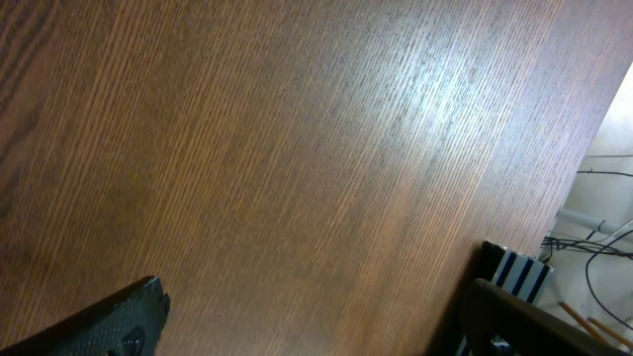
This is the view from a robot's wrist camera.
I'd like the distance from the camera to point <189, 133>. Answer: Around 191 mm.
I'd like the distance from the camera to point <97, 290>. Answer: Around 197 mm.
I'd like the distance from the camera to point <383, 28>. Answer: Around 208 mm.
I'd like the distance from the camera to point <369, 237>. Answer: Around 238 mm.
I'd like the distance from the camera to point <481, 137>. Answer: Around 245 mm.
I'd like the distance from the camera to point <231, 70>. Answer: Around 190 mm.
Quick check: how far is point <257, 54> from point <97, 290>? Answer: Around 175 mm.
